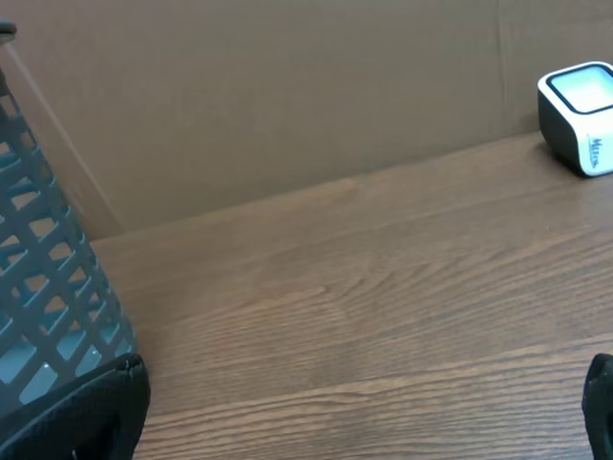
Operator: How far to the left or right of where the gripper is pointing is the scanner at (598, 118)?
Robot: Estimate: 24.6cm right.
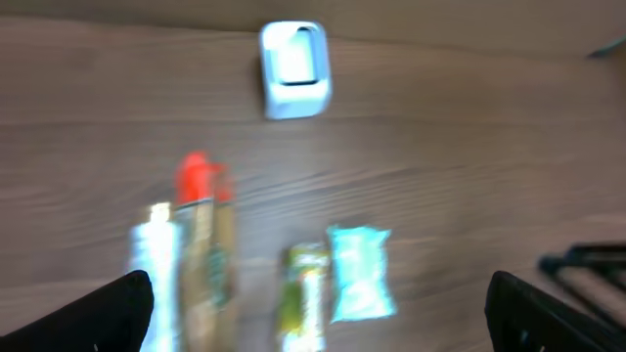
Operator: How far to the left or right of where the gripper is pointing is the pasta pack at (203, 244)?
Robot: Estimate: 13.1cm left.
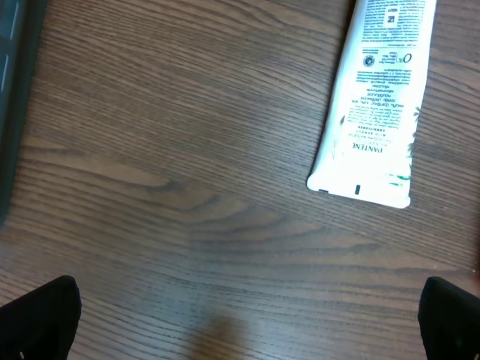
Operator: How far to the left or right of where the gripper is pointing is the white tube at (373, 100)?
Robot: Estimate: 9.3cm right.
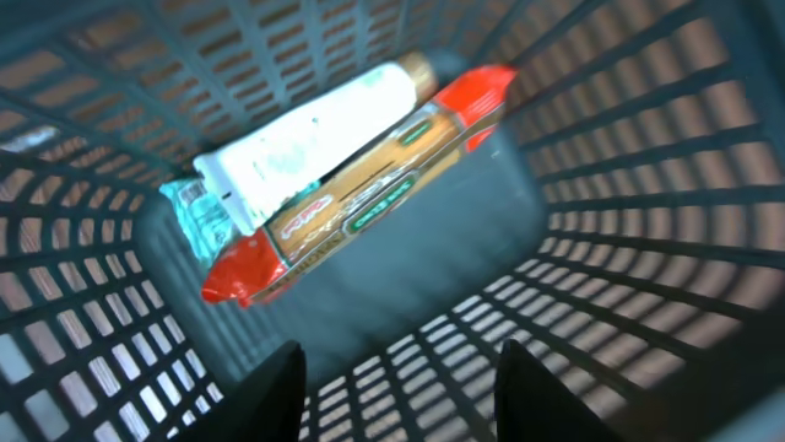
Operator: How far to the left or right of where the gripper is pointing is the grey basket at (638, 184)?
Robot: Estimate: 17.2cm right.
